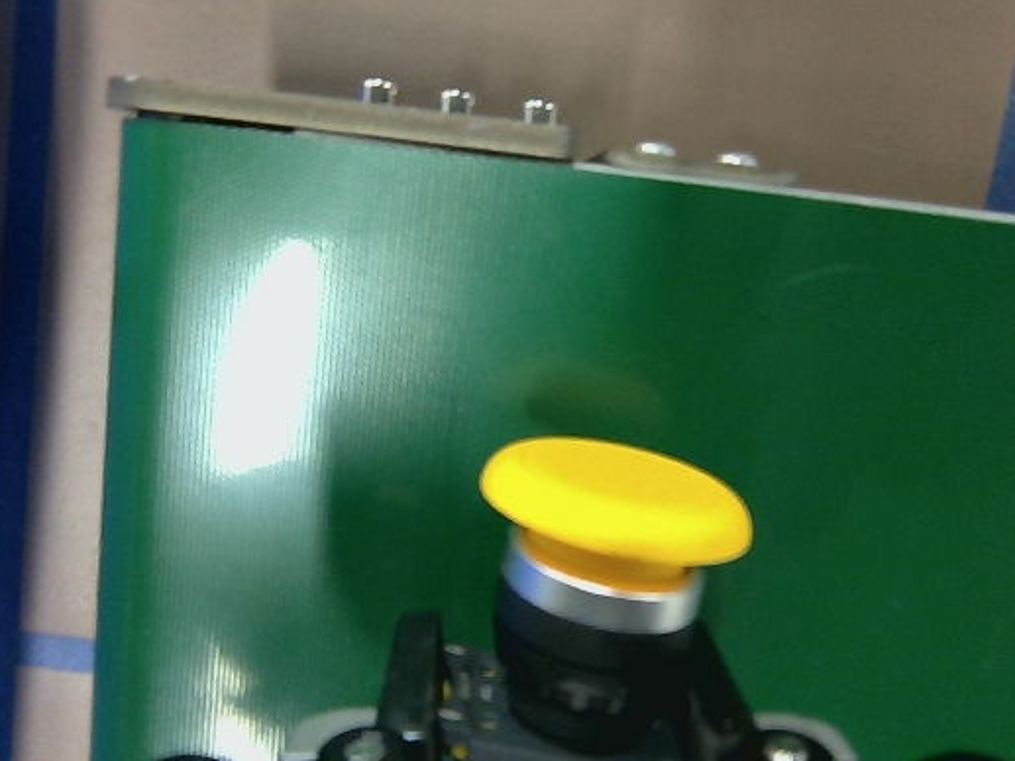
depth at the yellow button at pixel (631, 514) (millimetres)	143
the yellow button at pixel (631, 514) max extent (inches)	1.8
